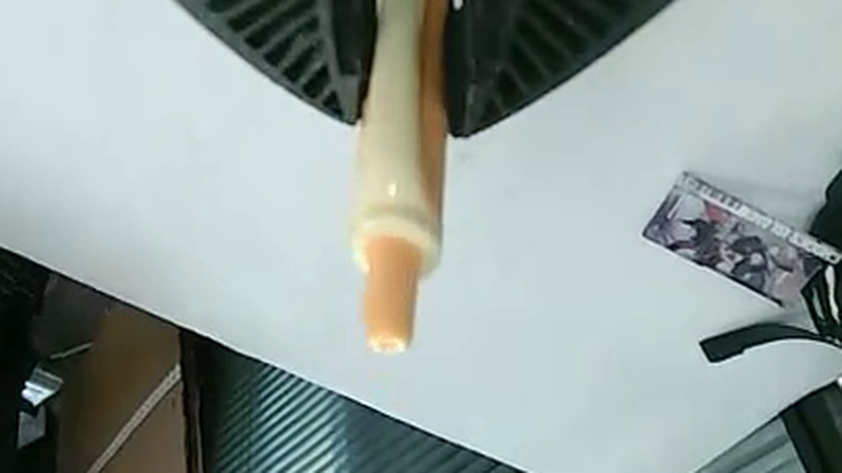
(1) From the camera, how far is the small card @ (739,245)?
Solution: 21.2 in.
